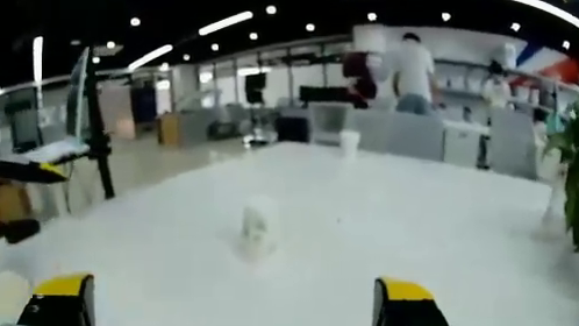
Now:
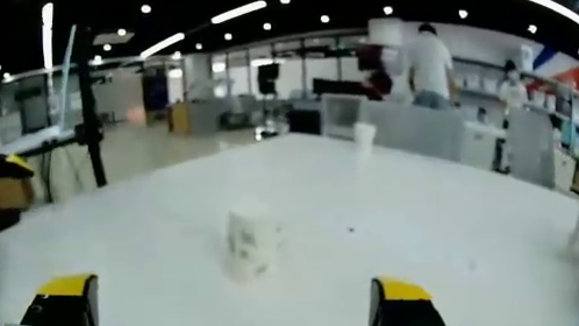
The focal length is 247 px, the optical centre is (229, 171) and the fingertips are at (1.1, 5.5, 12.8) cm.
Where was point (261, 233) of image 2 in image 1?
[260, 237]
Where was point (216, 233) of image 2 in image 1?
[219, 238]
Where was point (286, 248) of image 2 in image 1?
[282, 251]
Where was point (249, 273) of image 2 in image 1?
[249, 276]
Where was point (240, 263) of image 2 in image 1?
[240, 267]
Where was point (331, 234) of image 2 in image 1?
[324, 236]
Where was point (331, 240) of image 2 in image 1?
[324, 241]
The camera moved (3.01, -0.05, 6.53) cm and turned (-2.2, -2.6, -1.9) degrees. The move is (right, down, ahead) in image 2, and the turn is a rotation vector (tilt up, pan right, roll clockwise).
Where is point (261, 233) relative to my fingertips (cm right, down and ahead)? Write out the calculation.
Match in image 1: (260, 237)
Lens distortion: small
Corrected for the turn = (260, 237) rotated by (2.2, 2.6, 1.9) degrees = (269, 229)
Shift in x = 269 − 261 = 8 px, too small to triangulate
Depth ≈ 23.4 cm
Right of the camera ≈ 3.1 cm
Down from the camera ≈ 6.1 cm
Offset = (right, down, depth) − fingertips = (3.1, 6.1, 23.4) − (1.1, 5.5, 12.8) = (2.0, 0.6, 10.6) cm
Would the fingertips close on that exact spot? no
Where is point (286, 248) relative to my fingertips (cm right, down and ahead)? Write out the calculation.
Match in image 1: (282, 251)
Lens distortion: small
Corrected for the turn = (282, 251) rotated by (2.2, 2.6, 1.9) degrees = (291, 243)
Shift in x = 291 − 286 = 5 px, too small to triangulate
Depth ≈ 30.2 cm
Right of the camera ≈ 7.4 cm
Down from the camera ≈ 10.0 cm
Offset = (right, down, depth) − fingertips = (7.4, 10.0, 30.2) − (1.1, 5.5, 12.8) = (6.3, 4.5, 17.4) cm
Would the fingertips close on that exact spot? no
